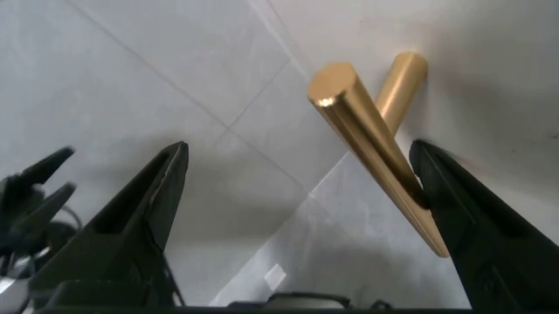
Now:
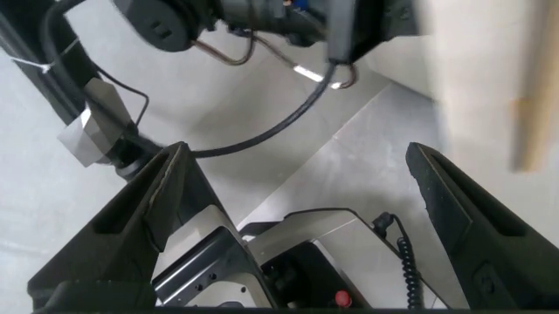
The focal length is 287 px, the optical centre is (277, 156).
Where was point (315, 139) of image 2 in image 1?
[290, 198]
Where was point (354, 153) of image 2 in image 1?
[331, 217]
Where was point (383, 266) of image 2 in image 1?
out of view
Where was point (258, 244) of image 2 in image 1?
out of view
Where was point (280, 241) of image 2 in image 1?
out of view
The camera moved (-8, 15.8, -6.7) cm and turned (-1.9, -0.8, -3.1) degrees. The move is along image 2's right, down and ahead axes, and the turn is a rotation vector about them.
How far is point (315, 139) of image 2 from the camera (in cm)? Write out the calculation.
In image 1: (290, 198)
Lens distortion: small
Corrected for the turn = (290, 198) rotated by (1.9, 0.8, 3.1) degrees = (292, 189)
Parallax in y = 189 − 139 = 50 px
Pixels from centre = 189 − 156 = 33 px
Depth = (focal length × move down − pixels from centre × move ahead) / parallax = (287 × 15.8 − 33 × (-6.7)) / 50 = (4534.6 − (-221.1)) / 50 = 4755.7 / 50 = 95.1 cm
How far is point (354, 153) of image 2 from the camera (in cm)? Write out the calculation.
In image 1: (331, 217)
Lens distortion: small
Corrected for the turn = (331, 217) rotated by (1.9, 0.8, 3.1) degrees = (332, 210)
Parallax in y = 210 − 153 = 57 px
Pixels from centre = 210 − 156 = 54 px
Depth = (focal length × move down − pixels from centre × move ahead) / parallax = (287 × 15.8 − 54 × (-6.7)) / 57 = (4534.6 − (-361.8)) / 57 = 4896.4 / 57 = 85.9 cm
